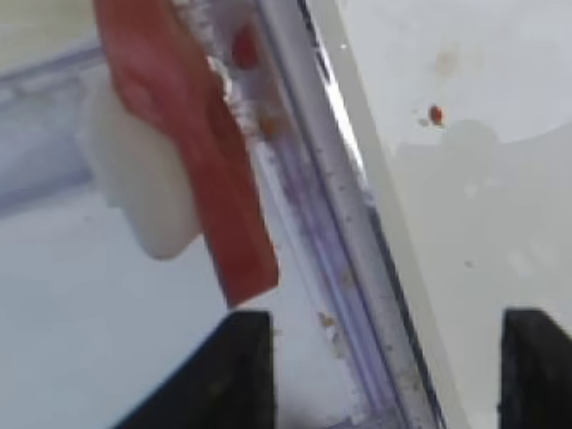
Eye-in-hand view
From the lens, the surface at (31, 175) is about 0.226 metres away.
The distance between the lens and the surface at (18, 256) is 0.235 metres.
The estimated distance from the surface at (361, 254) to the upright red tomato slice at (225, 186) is 0.087 metres.
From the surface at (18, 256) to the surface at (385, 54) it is 0.111 metres.
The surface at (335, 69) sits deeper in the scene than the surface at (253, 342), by 0.112 metres.
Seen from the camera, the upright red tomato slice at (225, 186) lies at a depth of 0.167 metres.
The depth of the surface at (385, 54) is 0.219 metres.
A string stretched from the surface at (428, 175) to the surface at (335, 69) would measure 0.042 metres.
